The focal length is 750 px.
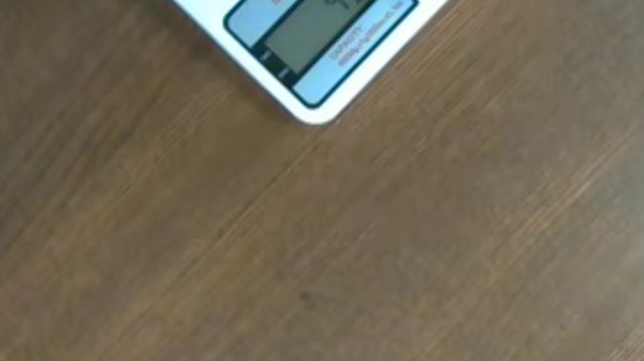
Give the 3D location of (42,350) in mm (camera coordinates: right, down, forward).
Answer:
(-126, 78, 354)

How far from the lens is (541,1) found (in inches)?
13.46

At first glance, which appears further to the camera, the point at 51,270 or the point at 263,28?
the point at 51,270

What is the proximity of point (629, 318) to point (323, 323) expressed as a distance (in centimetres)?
14.1

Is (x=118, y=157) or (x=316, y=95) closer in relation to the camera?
(x=316, y=95)

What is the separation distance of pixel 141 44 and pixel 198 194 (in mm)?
74

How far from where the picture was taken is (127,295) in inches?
13.84

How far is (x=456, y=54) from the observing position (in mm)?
344

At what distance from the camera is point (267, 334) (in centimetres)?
34.4

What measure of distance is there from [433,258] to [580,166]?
0.080m

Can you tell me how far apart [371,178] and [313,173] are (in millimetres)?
26

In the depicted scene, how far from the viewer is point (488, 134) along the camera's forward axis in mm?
340

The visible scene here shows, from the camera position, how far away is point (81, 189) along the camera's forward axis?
0.357 m

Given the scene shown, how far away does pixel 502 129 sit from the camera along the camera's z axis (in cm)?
34.0

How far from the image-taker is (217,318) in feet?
1.138

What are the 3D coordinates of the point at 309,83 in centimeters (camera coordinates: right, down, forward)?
(-0.4, -4.2, 33.3)

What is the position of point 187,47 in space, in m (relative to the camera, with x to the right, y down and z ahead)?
(-0.060, -0.061, 0.357)

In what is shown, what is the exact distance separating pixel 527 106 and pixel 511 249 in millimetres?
66

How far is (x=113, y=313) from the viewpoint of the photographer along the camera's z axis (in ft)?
1.154

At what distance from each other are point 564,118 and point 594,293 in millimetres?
82
